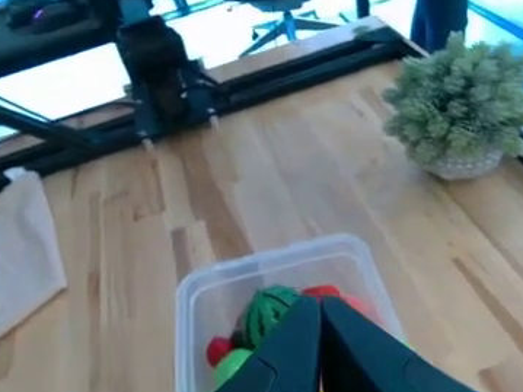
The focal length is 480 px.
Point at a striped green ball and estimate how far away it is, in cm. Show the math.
Position in the image: (274, 299)
Opposite edges: (243, 336), (284, 286)
Size in the image = sqrt((284 - 243)**2 + (336 - 286)**2) = 65 px
True size ~ 5.3 cm
Distance from the camera = focal length * true size / size in the image = 480 * 5.3 / 65 = 39.1 cm
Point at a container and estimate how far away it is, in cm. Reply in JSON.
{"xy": [329, 260], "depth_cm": 42.1}
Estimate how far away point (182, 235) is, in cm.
56.5
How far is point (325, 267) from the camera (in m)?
0.43
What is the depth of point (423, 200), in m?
0.52
